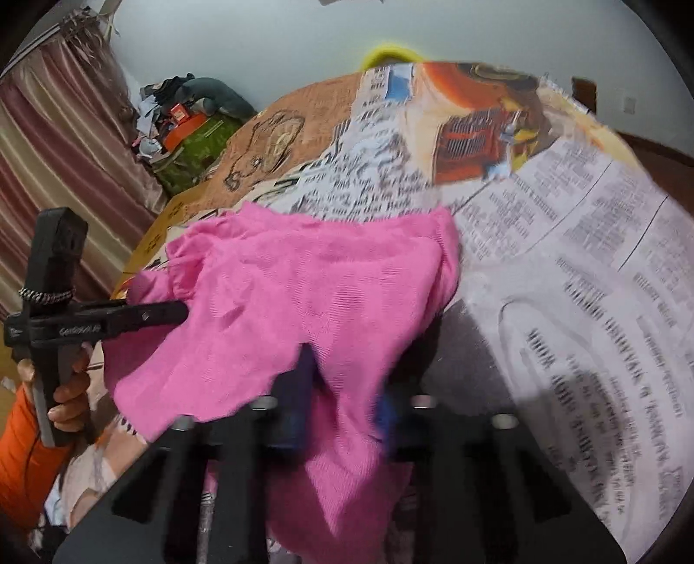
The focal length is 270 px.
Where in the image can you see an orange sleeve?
(22, 460)

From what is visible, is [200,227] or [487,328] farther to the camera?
[200,227]

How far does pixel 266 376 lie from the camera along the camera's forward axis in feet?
0.37

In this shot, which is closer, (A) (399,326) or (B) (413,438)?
(B) (413,438)

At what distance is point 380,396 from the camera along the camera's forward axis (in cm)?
8.3

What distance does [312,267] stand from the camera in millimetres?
129

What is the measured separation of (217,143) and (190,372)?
1572mm

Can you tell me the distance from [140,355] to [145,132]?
1912 millimetres

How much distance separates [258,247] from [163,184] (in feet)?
6.17

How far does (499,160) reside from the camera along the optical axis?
13.7 centimetres

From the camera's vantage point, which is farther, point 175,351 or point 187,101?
point 187,101

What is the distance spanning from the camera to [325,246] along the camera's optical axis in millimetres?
131

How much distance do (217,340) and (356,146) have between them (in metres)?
0.21

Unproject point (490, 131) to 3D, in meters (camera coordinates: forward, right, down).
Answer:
(0.151, 0.114, -0.117)

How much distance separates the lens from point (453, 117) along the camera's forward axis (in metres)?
0.18

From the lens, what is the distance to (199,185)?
75.8 centimetres

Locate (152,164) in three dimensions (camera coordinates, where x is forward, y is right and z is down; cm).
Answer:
(128.9, -121.0, -80.3)

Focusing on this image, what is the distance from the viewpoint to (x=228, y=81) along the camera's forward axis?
1147mm
